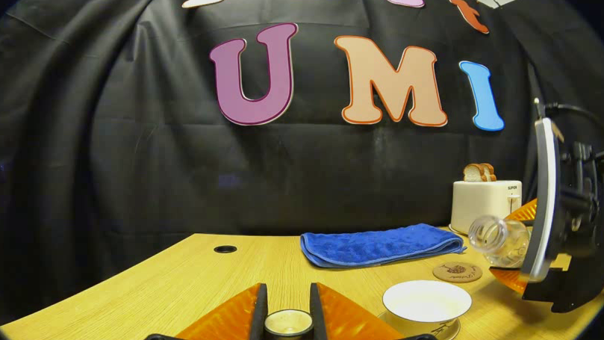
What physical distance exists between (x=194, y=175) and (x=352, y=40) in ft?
2.225

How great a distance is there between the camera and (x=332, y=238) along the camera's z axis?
1.780ft

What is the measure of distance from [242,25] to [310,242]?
2.612 ft

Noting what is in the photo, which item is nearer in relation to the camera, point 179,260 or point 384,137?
point 179,260

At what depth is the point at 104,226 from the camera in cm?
49.7

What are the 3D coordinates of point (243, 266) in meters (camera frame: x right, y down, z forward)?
(-0.113, 0.213, 0.422)

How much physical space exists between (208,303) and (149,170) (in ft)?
1.743

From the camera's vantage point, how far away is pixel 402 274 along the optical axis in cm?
35.1

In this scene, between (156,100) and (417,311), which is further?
(156,100)

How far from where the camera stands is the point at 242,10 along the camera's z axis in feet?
2.196

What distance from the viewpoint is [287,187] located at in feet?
2.161

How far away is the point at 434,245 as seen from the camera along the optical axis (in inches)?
16.77

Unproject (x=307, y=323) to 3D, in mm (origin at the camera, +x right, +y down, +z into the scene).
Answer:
(4, 84, 94)

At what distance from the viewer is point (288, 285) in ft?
1.111

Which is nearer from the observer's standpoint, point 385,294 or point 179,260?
point 385,294

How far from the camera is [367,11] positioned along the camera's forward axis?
0.663m

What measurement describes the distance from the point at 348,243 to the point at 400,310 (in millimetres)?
343

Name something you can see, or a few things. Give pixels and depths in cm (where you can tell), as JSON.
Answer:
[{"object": "water bottle", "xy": [496, 239]}, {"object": "teacup lid", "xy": [288, 323], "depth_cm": 9.4}]
